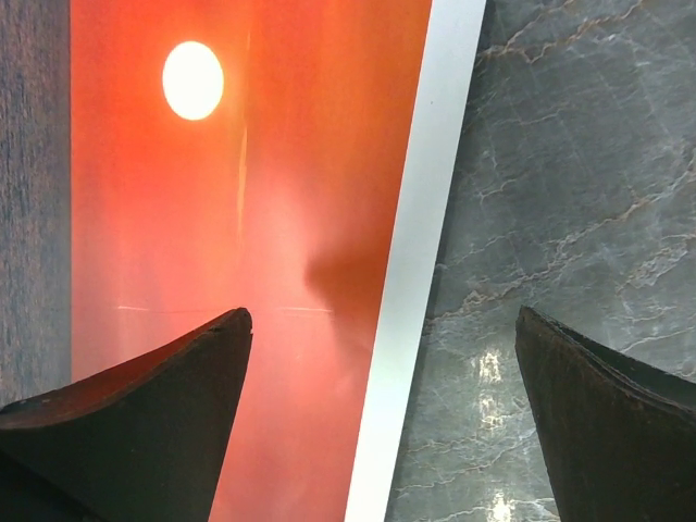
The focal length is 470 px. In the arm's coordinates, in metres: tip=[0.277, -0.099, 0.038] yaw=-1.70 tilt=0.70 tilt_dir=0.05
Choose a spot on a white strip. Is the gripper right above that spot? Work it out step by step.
White strip: at (423, 218)
Where the gripper would land: (392, 295)
Error right in the picture ≈ 0.011 m
Error up in the picture ≈ 0.029 m
Picture right, in the arm's axes = (cos(yaw), sin(yaw)) = (cos(-1.70), sin(-1.70)) = (-0.129, -0.992)
Picture up, in the arm's axes = (-sin(yaw), cos(yaw)) = (0.992, -0.129)
Move = error right × picture right + error up × picture up = 0.011 × (-0.129, -0.992) + 0.029 × (0.992, -0.129) = (0.027, -0.015) m
Target = tip + move = (0.277, -0.099) + (0.027, -0.015) = (0.304, -0.114) m
Distance to move = √(0.027² + (-0.015)²) = 0.031 m
Lined up (within 0.02 m)? 0.031 ≥ 0.02, so no
